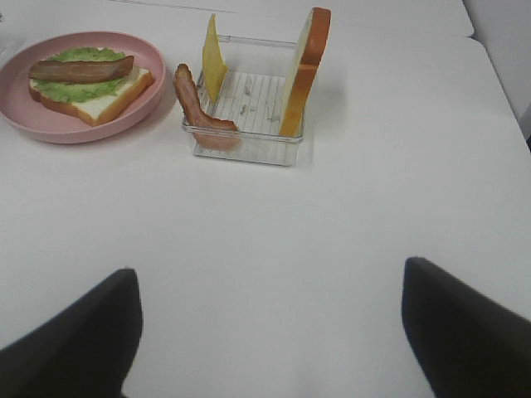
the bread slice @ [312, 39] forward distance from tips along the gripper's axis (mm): 339
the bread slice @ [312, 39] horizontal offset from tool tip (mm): 54 right
